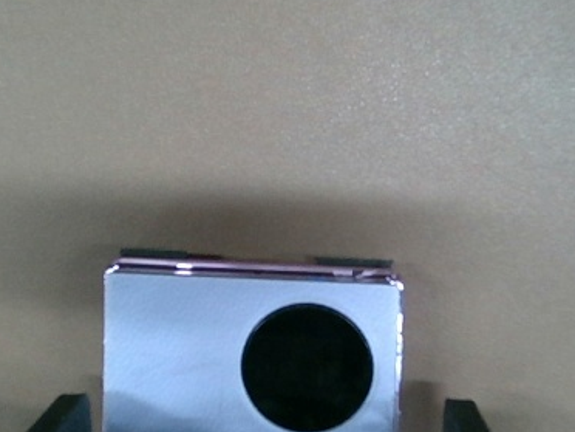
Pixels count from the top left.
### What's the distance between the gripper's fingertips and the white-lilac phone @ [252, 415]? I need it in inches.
0.9 in

